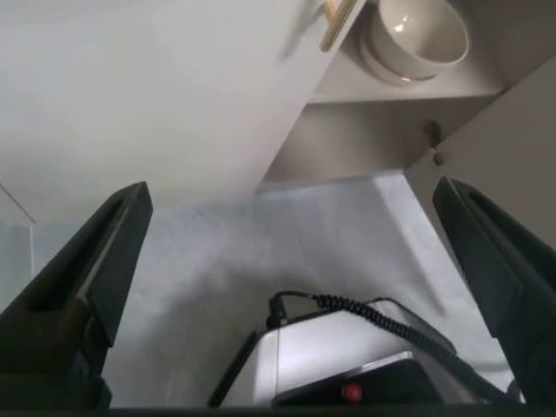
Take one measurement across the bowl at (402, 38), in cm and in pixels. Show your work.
True size ≈ 16.1 cm
Opposite edges: (362, 38), (468, 38)
Size in the image = 468 − 362 = 106 px
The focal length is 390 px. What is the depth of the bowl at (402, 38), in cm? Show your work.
Distance = focal length × true size ÷ size in the image = 390 × 16.1 ÷ 106 = 59.2 cm
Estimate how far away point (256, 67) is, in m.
0.409
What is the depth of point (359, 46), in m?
0.590
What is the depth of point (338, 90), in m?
0.548
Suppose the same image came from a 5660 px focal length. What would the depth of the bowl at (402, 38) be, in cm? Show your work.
Distance = focal length × true size ÷ size in the image = 5660 × 16.1 ÷ 106 = 859.7 cm
